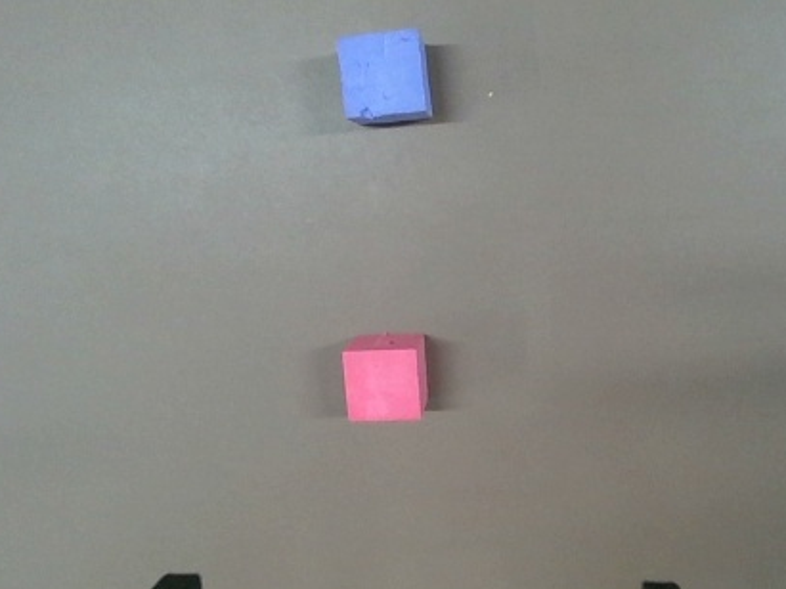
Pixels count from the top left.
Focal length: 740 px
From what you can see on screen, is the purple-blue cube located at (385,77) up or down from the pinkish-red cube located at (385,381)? up
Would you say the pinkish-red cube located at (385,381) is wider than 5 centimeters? Yes
